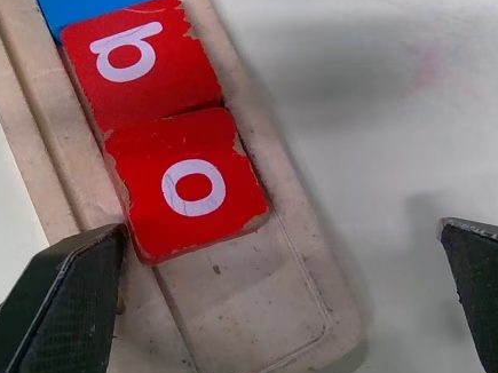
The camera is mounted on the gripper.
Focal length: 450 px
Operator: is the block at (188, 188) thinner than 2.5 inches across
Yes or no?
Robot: yes
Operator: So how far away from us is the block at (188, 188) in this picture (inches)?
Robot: 4.1 inches
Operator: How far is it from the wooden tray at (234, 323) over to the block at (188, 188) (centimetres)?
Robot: 3.7 centimetres
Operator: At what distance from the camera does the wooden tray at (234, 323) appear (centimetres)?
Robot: 11.5 centimetres
